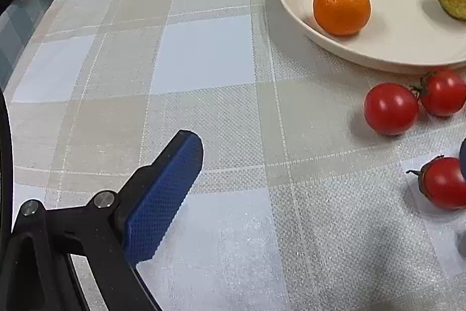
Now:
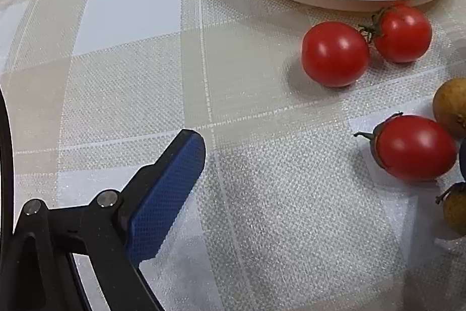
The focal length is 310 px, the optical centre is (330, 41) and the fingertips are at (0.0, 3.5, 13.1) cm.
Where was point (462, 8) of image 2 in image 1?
out of view
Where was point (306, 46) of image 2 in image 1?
[369, 102]
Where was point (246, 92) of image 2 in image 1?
[316, 137]
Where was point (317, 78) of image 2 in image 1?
[376, 127]
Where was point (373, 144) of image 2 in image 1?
[421, 179]
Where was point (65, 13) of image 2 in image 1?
[138, 54]
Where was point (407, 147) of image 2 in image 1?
[446, 181]
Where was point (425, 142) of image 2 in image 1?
[460, 177]
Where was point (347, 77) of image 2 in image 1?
[400, 127]
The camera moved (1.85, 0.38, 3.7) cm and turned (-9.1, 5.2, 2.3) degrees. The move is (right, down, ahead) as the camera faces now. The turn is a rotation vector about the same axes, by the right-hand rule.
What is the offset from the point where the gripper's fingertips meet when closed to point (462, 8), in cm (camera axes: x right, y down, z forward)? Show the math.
Match in image 1: out of view, so can't triangulate
Estimated depth ≈ 20.3 cm
Right of the camera ≈ 9.3 cm
Down from the camera ≈ -2.3 cm
Offset = (right, down, depth) − fingertips = (9.3, -2.3, 20.3) − (0.0, 3.5, 13.1) = (9.3, -5.8, 7.2) cm
Would closing now pinch that exact spot? no
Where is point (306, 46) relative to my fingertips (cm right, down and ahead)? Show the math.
Match in image 1: (369, 102)
Lens distortion: small
With the camera's turn undone = (369, 102) rotated by (9.1, -5.2, -2.3) degrees = (342, 51)
Shift in x = 342 − 306 = 36 px
Pixels from centre = 342 − 330 = 12 px
Depth = (focal length × move right − pixels from centre × move ahead) ÷ shift = (310 × 1.85 − 12 × 3.7) ÷ 36 = (573.5 − 44.4) ÷ 36 = 529.1 ÷ 36 = 14.7 cm
Right of the camera = (x − centre x) × depth ÷ focal length = (306 − 330) × 14.7 ÷ 310 = -1.1 cm
Down from the camera = (y − centre y) × depth ÷ focal length = (46 − 41) × 14.7 ÷ 310 = 0.2 cm
Offset = (right, down, depth) − fingertips = (-1.1, 0.2, 14.7) − (0.0, 3.5, 13.1) = (-1.1, -3.3, 1.6) cm
Would closing now pinch that exact spot? no
